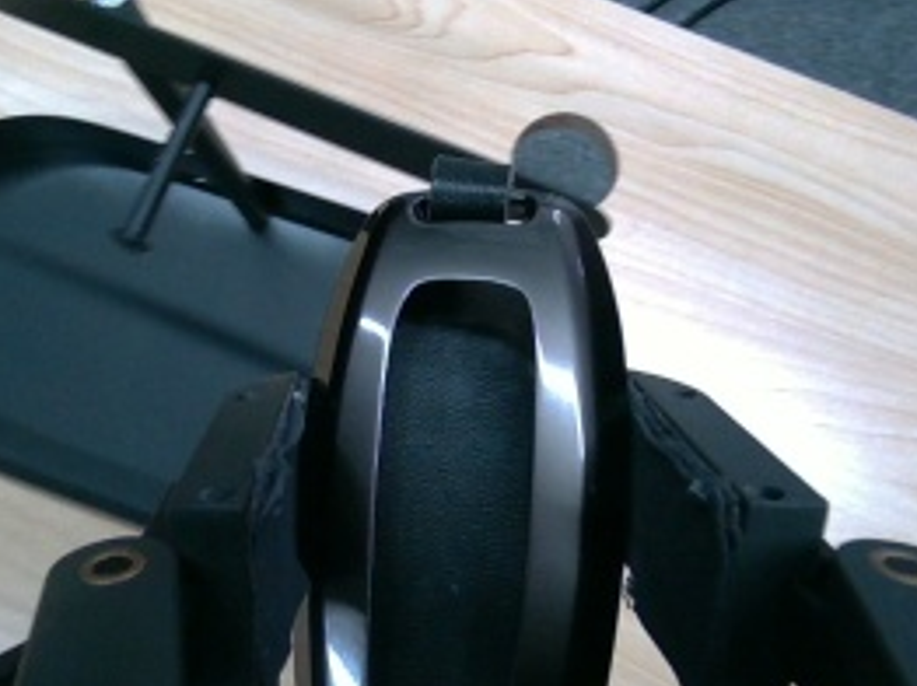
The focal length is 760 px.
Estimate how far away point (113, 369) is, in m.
0.344
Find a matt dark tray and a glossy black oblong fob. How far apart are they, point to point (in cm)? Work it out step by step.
Matt dark tray: at (61, 344), depth ≈ 34.6 cm
Glossy black oblong fob: at (460, 537), depth ≈ 8.5 cm
Difference in the image plane ≈ 16.2 cm
Depth difference = 34.6 − 8.5 = 26.1 cm
Straight-line distance = √(difference in the image plane² + depth difference²) = √(16.2² + 26.1²) = 30.7 cm
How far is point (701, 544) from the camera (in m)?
0.073
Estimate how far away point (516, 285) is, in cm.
8.5
